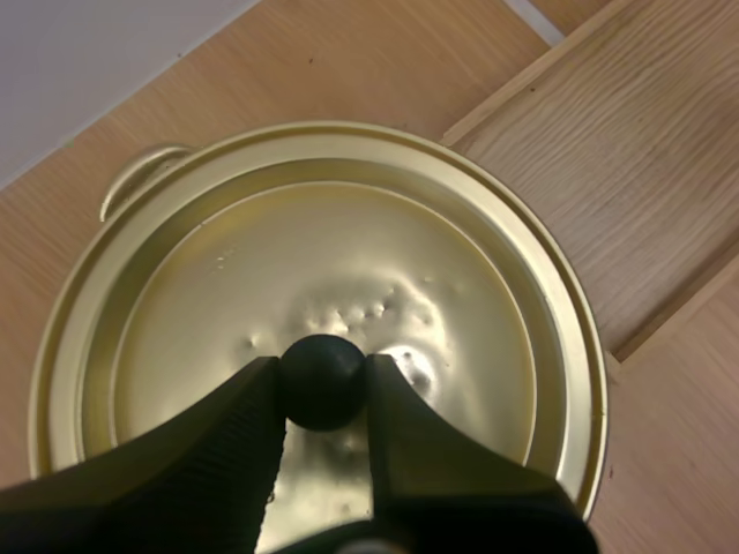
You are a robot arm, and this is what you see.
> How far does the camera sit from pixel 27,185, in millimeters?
Maybe 255 millimeters.
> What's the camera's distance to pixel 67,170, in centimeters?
Maybe 25.7 centimeters.
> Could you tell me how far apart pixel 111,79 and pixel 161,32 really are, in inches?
About 1.5 inches.
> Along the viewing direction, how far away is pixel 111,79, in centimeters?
Pixel 111,79 sits about 25.7 centimeters away.
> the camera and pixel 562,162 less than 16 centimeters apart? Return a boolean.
false
